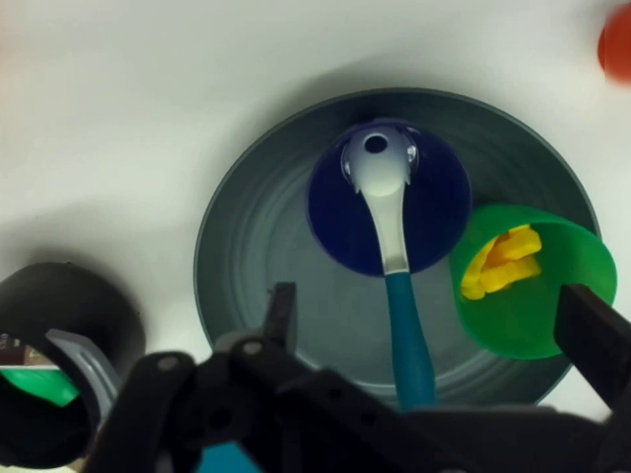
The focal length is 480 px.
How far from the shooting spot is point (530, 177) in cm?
28.7

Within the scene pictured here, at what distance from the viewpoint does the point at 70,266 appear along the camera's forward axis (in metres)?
0.337

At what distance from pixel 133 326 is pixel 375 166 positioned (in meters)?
0.207

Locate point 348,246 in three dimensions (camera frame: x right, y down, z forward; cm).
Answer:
(1.7, 0.5, 24.9)

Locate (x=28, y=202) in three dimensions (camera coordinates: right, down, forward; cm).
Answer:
(-19.6, -2.3, 33.7)

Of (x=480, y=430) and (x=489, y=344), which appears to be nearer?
(x=480, y=430)

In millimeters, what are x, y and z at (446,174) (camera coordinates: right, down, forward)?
(67, -32, 245)

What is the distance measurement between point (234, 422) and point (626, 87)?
0.958 feet

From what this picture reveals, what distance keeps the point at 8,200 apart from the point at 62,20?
5.04 inches

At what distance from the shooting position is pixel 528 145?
0.273m

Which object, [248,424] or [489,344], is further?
[489,344]

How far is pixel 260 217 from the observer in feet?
1.029

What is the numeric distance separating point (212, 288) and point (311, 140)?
0.378ft

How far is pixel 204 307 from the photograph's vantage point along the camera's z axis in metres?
0.313

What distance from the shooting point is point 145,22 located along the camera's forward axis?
0.288m

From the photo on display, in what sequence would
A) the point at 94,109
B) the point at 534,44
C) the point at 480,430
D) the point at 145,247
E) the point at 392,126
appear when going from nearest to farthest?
the point at 480,430 < the point at 392,126 < the point at 534,44 < the point at 94,109 < the point at 145,247

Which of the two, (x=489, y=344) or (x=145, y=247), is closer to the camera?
(x=489, y=344)

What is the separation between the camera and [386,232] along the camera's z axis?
238mm

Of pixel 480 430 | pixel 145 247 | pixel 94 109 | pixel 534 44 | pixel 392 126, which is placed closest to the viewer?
pixel 480 430

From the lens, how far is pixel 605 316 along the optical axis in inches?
5.12

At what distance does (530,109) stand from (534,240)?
8.3 cm

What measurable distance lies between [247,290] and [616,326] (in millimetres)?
241

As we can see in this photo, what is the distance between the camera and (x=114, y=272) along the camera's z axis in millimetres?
351
